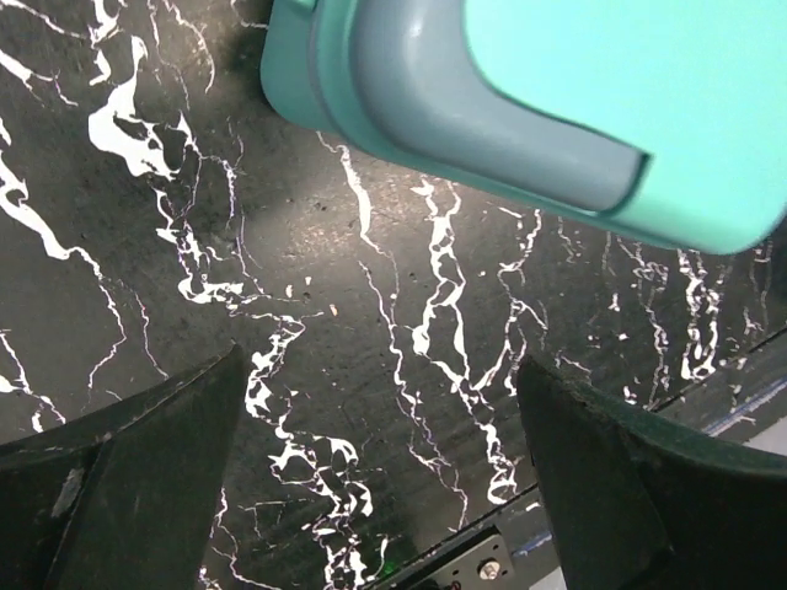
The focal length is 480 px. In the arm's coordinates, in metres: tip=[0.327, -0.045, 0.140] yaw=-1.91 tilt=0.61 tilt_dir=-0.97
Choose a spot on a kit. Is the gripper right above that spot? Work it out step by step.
Kit: pixel (590, 86)
Going straight down, the gripper lands at: (292, 251)
Gap right in the picture ≈ 0.039 m
Gap up in the picture ≈ 0.078 m
Picture right, in the arm's axes = (cos(yaw), sin(yaw)) = (cos(-1.91), sin(-1.91)) = (-0.333, -0.943)
Picture up, in the arm's axes = (-sin(yaw), cos(yaw)) = (0.943, -0.333)
Move = gap right · picture right + gap up · picture up = 0.039 · (-0.333, -0.943) + 0.078 · (0.943, -0.333) = (0.061, -0.063) m
New position = tip + move = (0.327, -0.045) + (0.061, -0.063) = (0.388, -0.108) m
Distance to move = √(0.061² + (-0.063)²) = 0.088 m
Lined up (within 0.02 m)? 0.088 ≥ 0.02, so no
